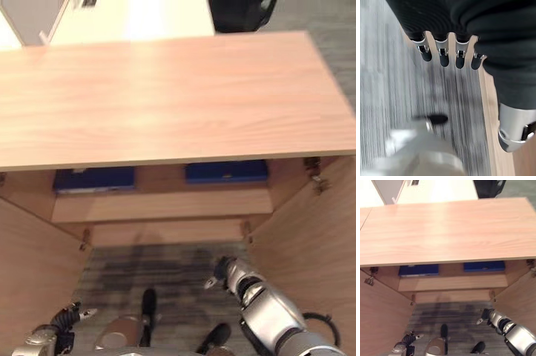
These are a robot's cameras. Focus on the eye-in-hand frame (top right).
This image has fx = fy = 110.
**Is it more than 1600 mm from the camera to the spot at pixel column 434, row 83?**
No.

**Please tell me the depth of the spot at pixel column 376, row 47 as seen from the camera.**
619 mm, roughly.

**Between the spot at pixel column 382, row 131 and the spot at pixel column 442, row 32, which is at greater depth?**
I think the spot at pixel column 382, row 131.

